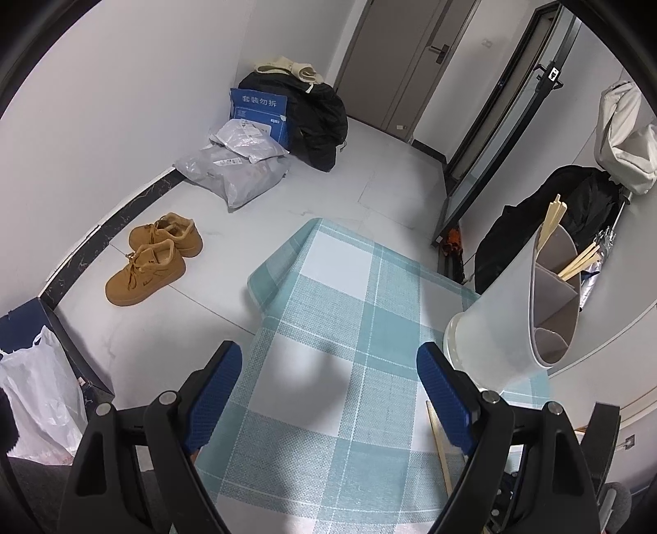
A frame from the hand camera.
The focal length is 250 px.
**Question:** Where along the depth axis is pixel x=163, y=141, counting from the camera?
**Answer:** The camera is 67.2 cm from pixel x=163, y=141.

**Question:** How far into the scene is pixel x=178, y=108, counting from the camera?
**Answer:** Maybe 63.7 cm.

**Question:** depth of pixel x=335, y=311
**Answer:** Maybe 24.6 cm.

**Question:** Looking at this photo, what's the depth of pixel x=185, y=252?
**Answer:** I'd estimate 67.2 cm.

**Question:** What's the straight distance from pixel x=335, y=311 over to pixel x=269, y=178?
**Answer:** My estimate is 85.1 cm.

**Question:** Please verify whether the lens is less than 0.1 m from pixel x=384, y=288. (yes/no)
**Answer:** No.

